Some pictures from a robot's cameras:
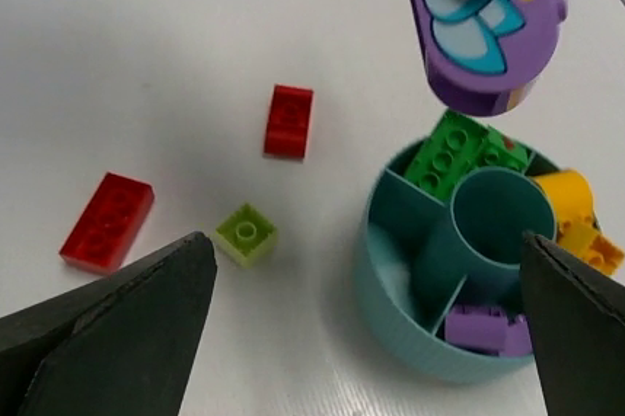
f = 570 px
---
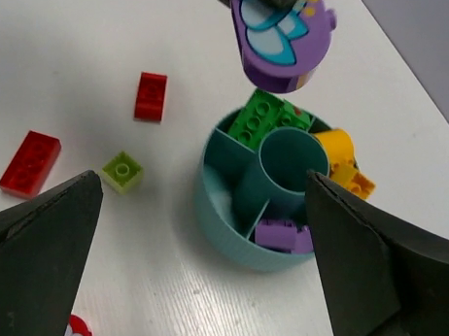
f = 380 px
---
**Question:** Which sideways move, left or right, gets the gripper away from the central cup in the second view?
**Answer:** left

